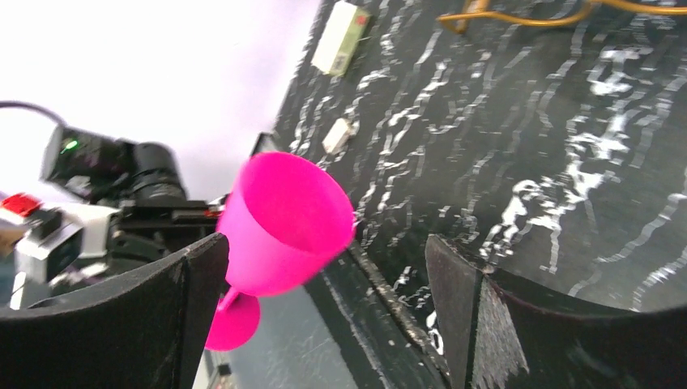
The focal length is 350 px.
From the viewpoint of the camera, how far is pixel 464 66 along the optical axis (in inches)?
16.61

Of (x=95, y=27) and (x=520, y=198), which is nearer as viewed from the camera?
(x=520, y=198)

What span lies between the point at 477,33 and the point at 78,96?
0.687 metres

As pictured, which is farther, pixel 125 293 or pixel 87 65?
pixel 87 65

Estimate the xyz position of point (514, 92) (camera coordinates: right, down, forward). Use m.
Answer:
(0.180, -0.111, 0.369)

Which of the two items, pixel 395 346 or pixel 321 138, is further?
pixel 321 138

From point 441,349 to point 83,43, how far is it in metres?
0.741

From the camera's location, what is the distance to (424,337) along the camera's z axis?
42.1 cm

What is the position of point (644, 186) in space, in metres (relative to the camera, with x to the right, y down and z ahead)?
(0.239, -0.009, 0.276)

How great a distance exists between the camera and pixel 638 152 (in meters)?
0.281

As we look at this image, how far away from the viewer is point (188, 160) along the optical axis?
805mm

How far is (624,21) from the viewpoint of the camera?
299 millimetres

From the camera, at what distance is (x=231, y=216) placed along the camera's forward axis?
21.6cm

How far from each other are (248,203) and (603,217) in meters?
0.290

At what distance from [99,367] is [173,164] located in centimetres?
36.4

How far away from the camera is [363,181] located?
0.543 meters

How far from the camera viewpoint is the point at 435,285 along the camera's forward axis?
13.4 centimetres

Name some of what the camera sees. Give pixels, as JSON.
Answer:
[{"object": "pink glass", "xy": [283, 223]}]
